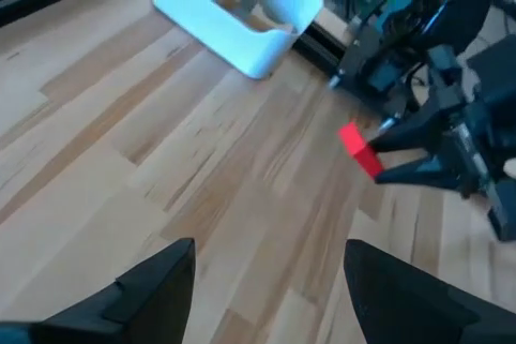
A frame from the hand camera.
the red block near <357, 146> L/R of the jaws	right
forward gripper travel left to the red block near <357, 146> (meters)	0.22
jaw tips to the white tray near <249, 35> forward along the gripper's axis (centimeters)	35
